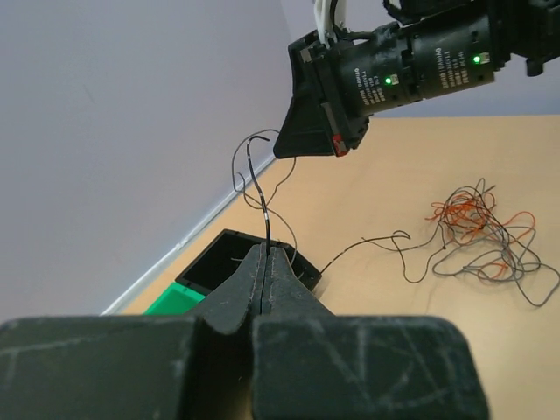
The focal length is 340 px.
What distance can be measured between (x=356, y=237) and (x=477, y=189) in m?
0.212

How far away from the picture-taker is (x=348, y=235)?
57.4cm

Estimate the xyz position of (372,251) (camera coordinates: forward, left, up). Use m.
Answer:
(0.530, -0.139, -0.057)

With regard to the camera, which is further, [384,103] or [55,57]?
[55,57]

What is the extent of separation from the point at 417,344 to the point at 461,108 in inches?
33.36

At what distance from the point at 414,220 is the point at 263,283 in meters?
0.500

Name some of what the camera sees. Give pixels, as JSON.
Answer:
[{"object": "thin dark wire", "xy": [249, 163]}]

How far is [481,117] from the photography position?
70.9 cm

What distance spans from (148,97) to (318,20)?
47.1 centimetres

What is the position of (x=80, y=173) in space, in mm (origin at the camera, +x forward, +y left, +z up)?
(569, 338, 69)

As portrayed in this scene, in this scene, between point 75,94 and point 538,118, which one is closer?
point 75,94

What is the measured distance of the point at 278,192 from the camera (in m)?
0.753

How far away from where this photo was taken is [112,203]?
24.38 inches

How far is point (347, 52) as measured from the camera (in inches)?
10.46

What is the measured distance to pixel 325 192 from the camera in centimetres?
69.4

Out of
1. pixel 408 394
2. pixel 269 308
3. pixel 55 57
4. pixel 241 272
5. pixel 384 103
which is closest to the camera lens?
pixel 408 394

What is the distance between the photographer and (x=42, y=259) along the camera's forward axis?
54.8cm

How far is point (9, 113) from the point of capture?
1.584ft
